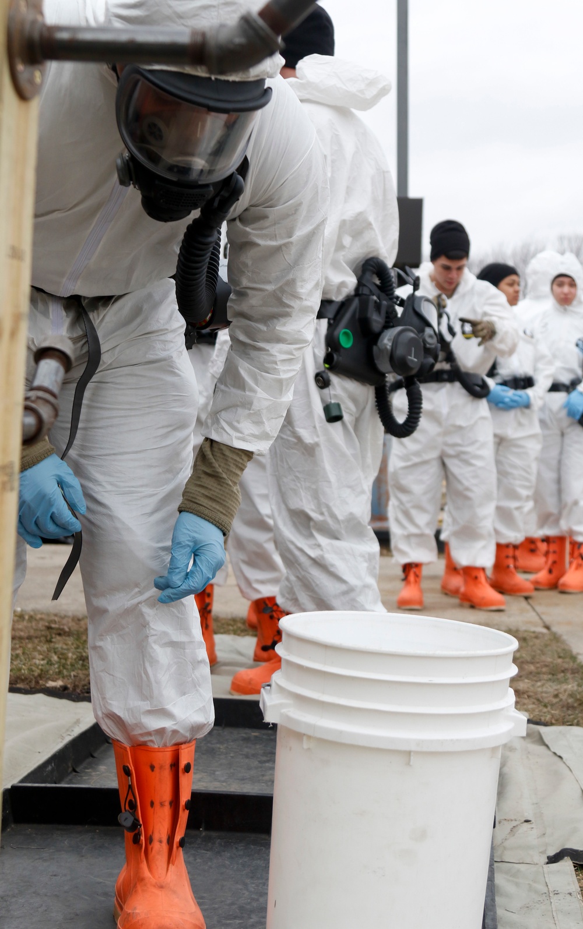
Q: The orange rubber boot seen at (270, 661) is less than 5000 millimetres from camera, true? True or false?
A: True.
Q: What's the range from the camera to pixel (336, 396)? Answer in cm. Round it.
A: Around 341 centimetres.
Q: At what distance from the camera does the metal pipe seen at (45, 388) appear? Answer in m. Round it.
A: Around 2.03 metres.
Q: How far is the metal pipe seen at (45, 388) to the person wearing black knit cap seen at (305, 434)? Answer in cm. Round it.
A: Around 139 centimetres.
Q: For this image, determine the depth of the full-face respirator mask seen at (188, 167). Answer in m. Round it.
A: Around 2.20 metres.
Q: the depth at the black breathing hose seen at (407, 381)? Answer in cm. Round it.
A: Around 375 centimetres.
